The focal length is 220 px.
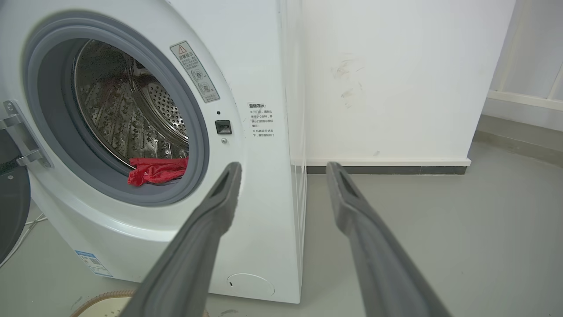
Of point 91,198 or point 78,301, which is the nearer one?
point 91,198

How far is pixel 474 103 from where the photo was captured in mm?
769

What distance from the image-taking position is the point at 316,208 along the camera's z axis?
835 millimetres

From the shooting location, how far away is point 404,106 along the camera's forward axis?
0.816 meters

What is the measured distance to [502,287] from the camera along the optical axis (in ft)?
1.694

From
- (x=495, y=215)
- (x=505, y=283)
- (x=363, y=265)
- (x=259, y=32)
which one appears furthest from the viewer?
(x=495, y=215)

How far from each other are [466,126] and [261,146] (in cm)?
90.6

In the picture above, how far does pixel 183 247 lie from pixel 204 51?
267 millimetres

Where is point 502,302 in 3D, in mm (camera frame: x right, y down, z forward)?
(545, 360, 485)

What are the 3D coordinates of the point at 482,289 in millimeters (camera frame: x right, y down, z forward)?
(519, 344, 519)

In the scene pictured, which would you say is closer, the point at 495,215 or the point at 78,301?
the point at 78,301

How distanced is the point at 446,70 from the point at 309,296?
85.3 centimetres

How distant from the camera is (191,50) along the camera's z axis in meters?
0.276

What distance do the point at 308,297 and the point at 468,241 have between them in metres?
0.528

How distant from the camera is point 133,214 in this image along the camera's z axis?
1.525 feet

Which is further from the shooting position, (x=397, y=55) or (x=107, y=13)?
(x=397, y=55)

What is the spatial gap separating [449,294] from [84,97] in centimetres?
98.2

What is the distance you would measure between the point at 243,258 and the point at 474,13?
973mm

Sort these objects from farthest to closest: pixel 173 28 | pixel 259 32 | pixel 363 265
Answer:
pixel 173 28, pixel 259 32, pixel 363 265

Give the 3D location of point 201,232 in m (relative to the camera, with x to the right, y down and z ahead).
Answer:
(-0.026, 0.026, 0.072)

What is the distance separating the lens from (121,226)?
18.76 inches

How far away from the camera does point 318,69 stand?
804 millimetres

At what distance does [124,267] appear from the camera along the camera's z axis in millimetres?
558
